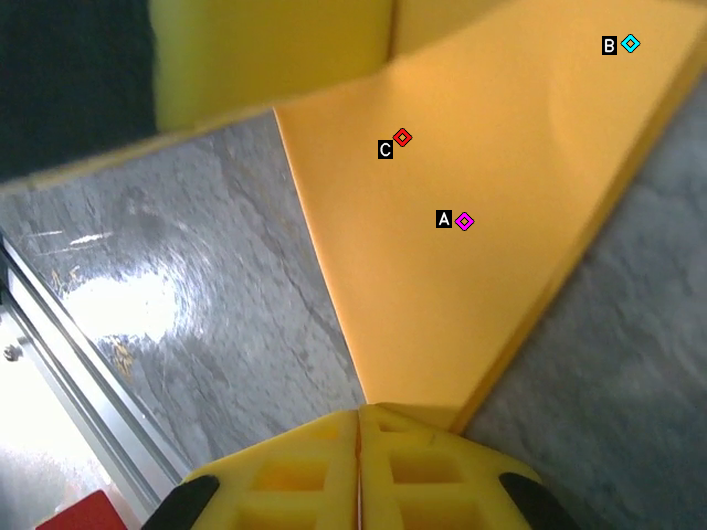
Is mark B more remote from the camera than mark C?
no
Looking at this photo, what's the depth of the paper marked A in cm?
about 6.8cm
